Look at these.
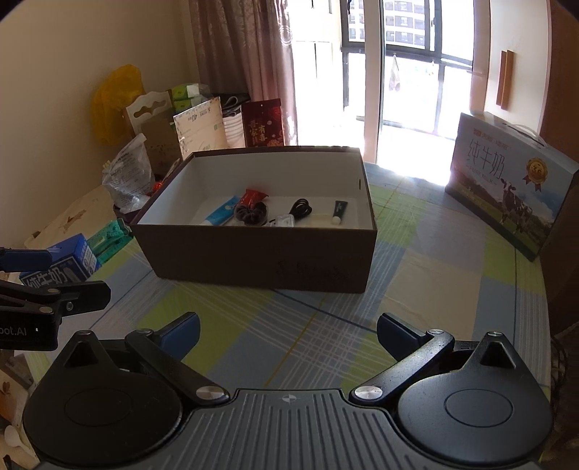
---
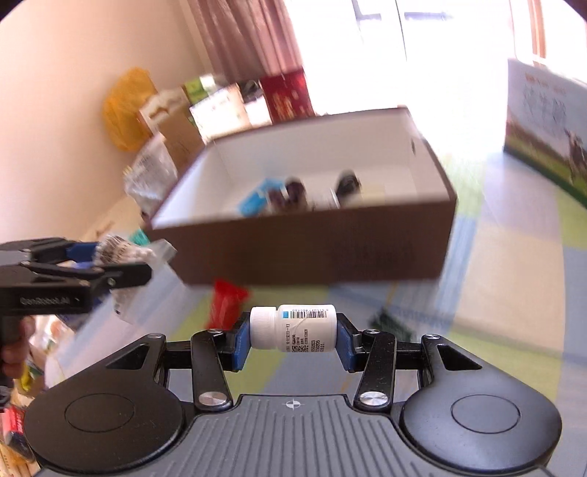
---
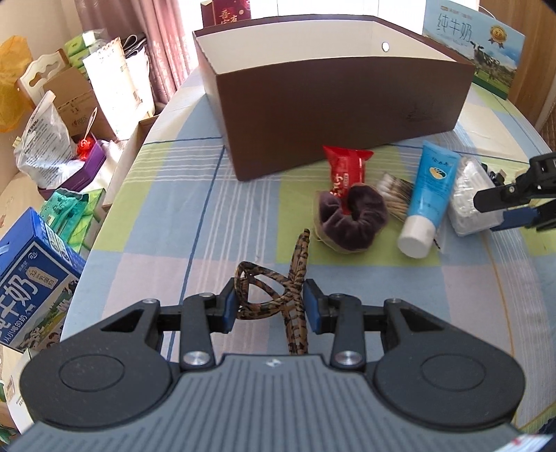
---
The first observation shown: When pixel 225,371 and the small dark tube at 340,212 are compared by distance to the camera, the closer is pixel 225,371.
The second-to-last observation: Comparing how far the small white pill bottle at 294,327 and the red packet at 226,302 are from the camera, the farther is the red packet.
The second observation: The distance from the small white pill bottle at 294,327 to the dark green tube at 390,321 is 7.3 inches.
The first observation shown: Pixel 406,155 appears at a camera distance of 62.0 inches.
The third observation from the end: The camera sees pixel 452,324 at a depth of 12.7 inches.
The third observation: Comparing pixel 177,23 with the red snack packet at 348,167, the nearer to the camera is the red snack packet at 348,167.
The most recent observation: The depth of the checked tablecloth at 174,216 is 9.7 inches.
